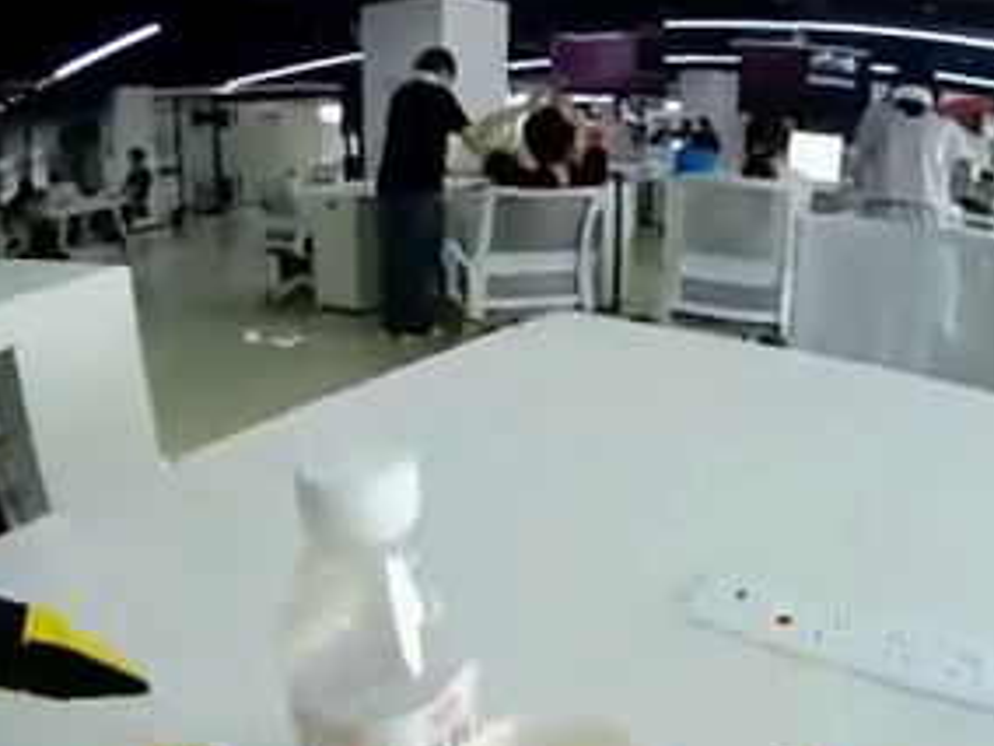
From the cap at (365, 495) to the bottle at (379, 677) it is 5.2 centimetres.
The width across the cap at (365, 495) works out to 3.1 centimetres.
